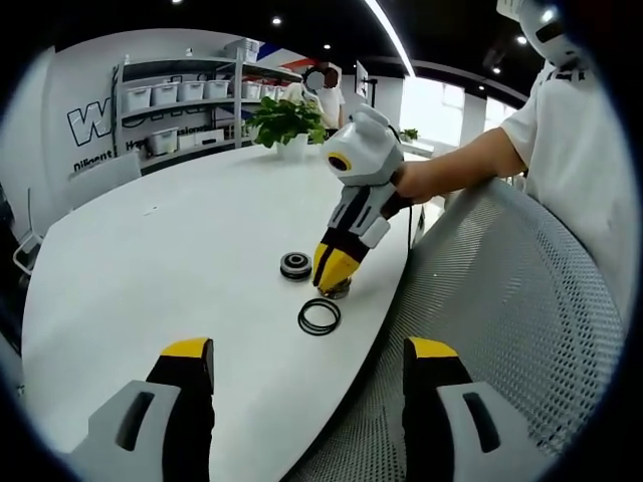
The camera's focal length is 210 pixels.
Where along the depth axis is the spot at (239, 86), counting from the camera?
(a) 328.1 centimeters
(b) 191.3 centimeters
(c) 111.6 centimeters
(d) 562.7 centimeters
b
Camera-to-spot at (220, 222) range?
(a) 25.2 centimeters
(b) 39.6 centimeters
(c) 62.2 centimeters
b
Please report the distance between the lens and the spot at (256, 191).
(a) 55.3 centimeters
(b) 98.2 centimeters
(c) 31.1 centimeters
(d) 17.5 centimeters
a
Estimate how far from the lens the spot at (183, 295) is.
(a) 23.2 centimeters
(b) 12.0 centimeters
(c) 44.7 centimeters
a
What's the distance from my viewpoint to the spot at (383, 329)?
(a) 14.2 centimeters
(b) 23.5 centimeters
b
